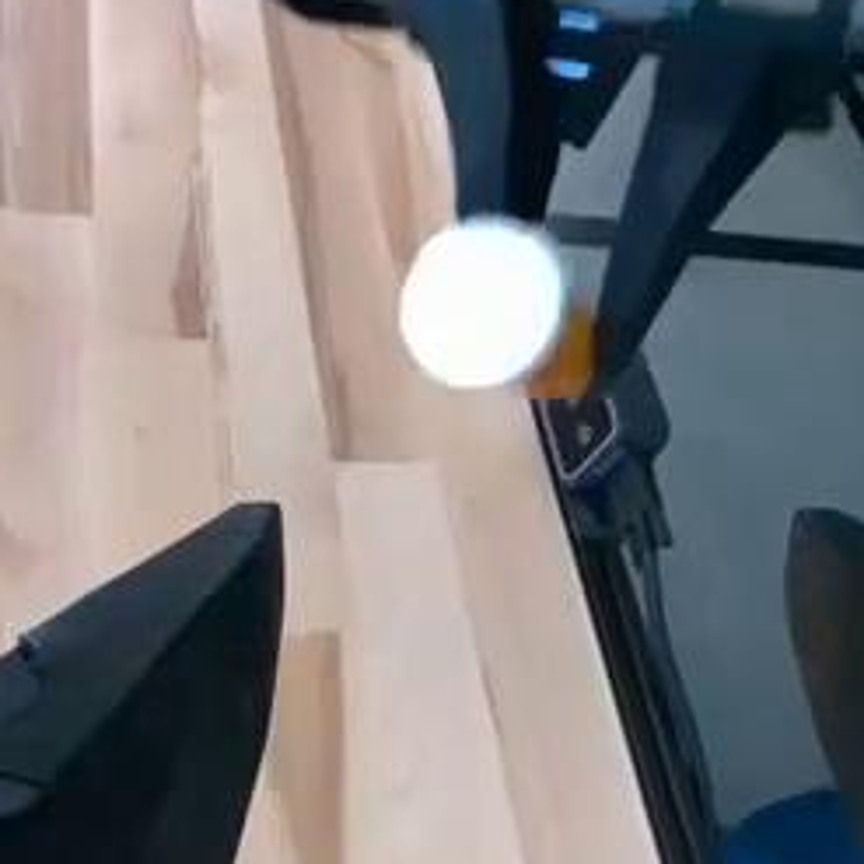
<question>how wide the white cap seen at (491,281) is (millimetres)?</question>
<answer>around 30 millimetres</answer>
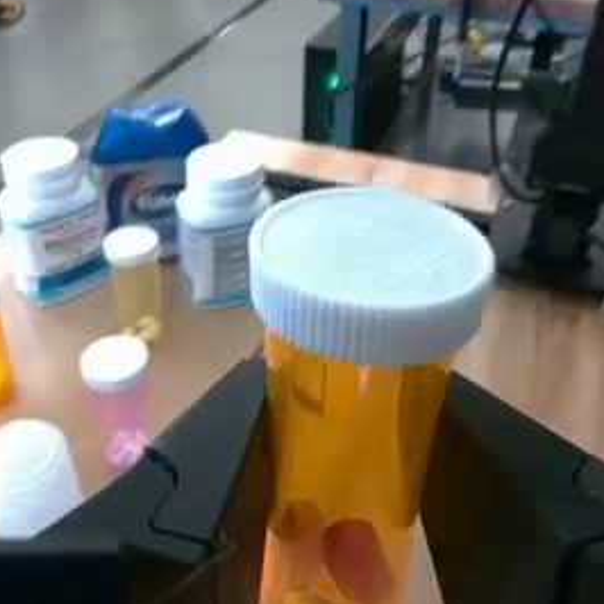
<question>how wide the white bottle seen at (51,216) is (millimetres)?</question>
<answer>around 52 millimetres</answer>
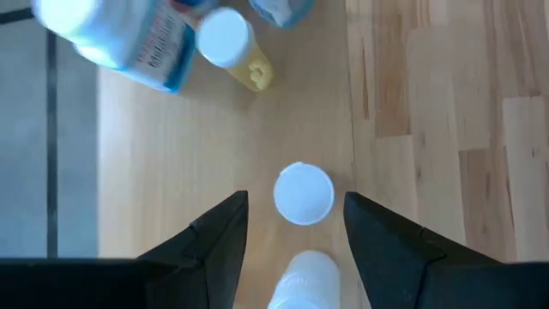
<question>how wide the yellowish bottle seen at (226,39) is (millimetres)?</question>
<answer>around 23 millimetres</answer>
